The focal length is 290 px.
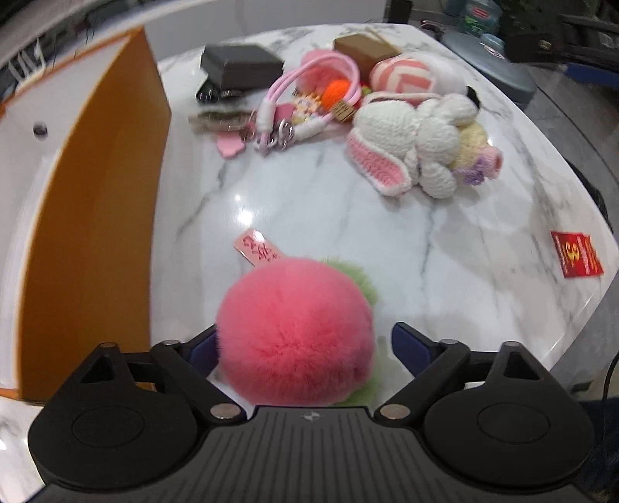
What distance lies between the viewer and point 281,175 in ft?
0.76

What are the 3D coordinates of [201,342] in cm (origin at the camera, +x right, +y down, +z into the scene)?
(-4.5, 3.5, 11.0)

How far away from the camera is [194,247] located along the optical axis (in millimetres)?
202

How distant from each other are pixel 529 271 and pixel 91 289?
31.9cm

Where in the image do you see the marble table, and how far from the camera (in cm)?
(317, 217), 21.6 cm

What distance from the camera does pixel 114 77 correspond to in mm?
130

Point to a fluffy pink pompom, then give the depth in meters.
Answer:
(296, 329), 0.116 meters

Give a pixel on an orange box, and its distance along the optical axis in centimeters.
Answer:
[93,217], 11.2 centimeters

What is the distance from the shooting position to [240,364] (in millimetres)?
115

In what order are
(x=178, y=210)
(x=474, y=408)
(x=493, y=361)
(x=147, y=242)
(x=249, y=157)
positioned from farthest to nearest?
(x=249, y=157) → (x=178, y=210) → (x=147, y=242) → (x=493, y=361) → (x=474, y=408)

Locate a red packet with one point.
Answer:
(577,254)

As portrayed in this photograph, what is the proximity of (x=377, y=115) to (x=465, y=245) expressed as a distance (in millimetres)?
130

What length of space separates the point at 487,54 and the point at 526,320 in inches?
22.26

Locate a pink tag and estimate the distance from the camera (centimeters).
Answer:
(257, 252), 20.1 centimeters

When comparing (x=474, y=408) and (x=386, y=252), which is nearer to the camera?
(x=474, y=408)

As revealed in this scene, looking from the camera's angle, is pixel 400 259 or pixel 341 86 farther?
pixel 341 86

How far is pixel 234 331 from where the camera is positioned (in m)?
0.12

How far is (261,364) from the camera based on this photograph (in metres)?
0.11

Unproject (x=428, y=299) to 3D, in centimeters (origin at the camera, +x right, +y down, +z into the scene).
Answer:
(8.4, 2.9, 19.5)

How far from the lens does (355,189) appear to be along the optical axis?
0.23 m

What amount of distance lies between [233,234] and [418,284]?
140 mm

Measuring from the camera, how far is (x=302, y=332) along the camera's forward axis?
11.5 cm
